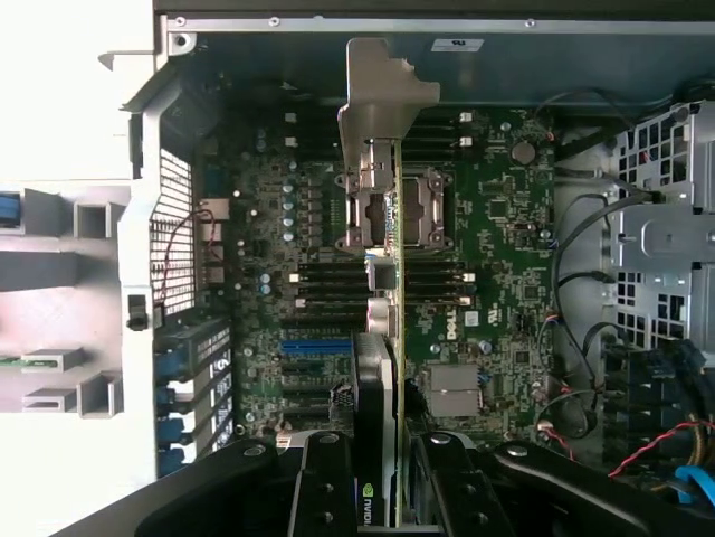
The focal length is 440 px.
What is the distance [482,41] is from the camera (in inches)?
10.59

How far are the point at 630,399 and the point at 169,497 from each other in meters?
0.341

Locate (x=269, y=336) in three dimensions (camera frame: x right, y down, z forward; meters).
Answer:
(-0.076, 0.055, 0.387)

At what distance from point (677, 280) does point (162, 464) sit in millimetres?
379

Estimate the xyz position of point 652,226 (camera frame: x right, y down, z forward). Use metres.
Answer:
(0.211, -0.034, 0.310)

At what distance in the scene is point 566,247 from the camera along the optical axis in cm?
39.9

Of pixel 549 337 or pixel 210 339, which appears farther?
pixel 549 337

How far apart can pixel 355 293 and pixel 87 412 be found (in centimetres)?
24.5

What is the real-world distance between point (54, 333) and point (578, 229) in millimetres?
462

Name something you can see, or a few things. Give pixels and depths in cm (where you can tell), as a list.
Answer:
- processor socket (419, 214): 38.2 cm
- gpu (388, 337)

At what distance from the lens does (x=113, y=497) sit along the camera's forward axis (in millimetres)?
403

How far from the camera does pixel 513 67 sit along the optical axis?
30.4cm

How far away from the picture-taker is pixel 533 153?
14.99 inches

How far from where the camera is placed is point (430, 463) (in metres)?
0.094

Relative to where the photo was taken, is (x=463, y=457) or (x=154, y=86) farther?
(x=154, y=86)

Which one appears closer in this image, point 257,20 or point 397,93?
point 397,93

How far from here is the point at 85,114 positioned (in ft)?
1.297

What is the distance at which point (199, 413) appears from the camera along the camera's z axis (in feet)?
0.972
